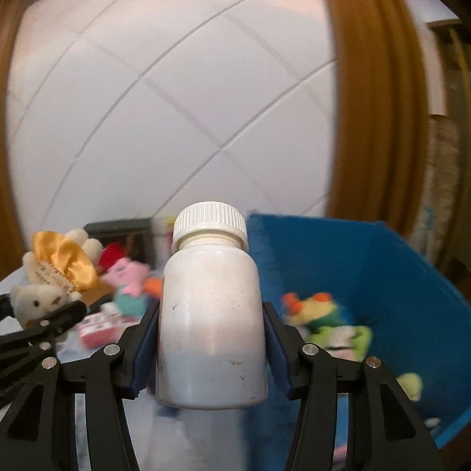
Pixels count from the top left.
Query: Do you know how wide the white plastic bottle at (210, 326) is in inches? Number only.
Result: 1.9
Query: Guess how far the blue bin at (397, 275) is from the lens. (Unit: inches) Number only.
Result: 16.0
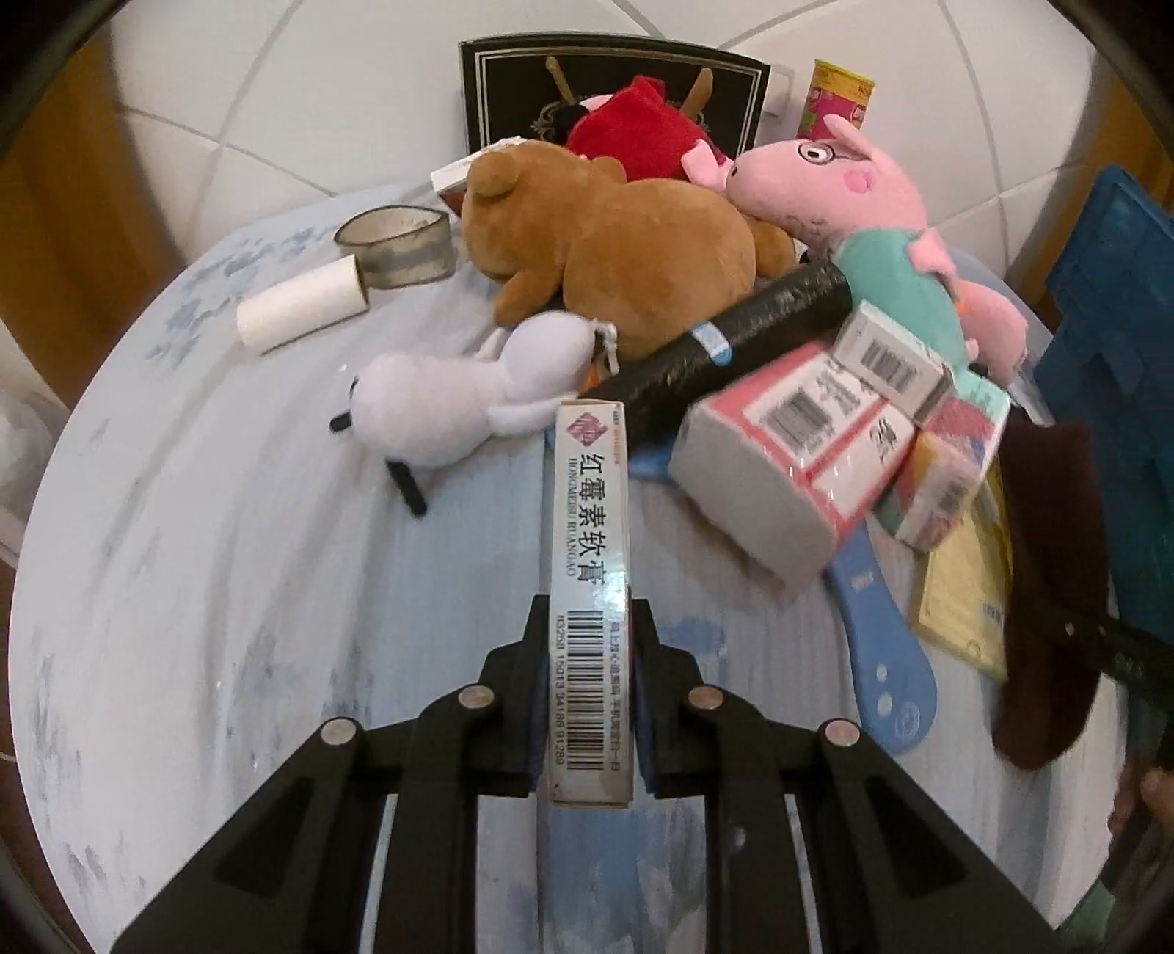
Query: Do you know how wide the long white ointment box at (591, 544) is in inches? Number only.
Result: 0.7
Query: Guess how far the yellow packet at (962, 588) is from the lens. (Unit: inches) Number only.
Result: 7.5
